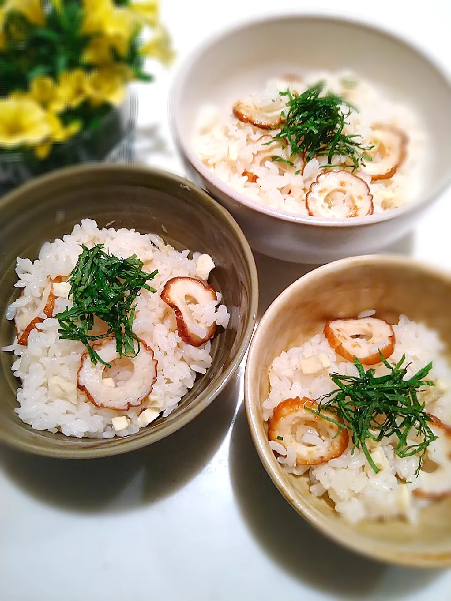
**Question:** Which of the surface at (347, 160) and the chikuwa slice at (307, 431) is the camera farther from? Answer in JSON.
**Answer:** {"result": "surface at (347, 160)"}

**Question:** Say how far the rice topped with herbs at (314, 140) is from the chikuwa slice at (307, 431). Report lengths in centimeters. Answer in JSON.
**Answer:** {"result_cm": 13.0}

**Question:** Estimate the camera's range to the rice topped with herbs at (314, 140). Report lengths in centimeters. Answer in JSON.
**Answer:** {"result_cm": 32.1}

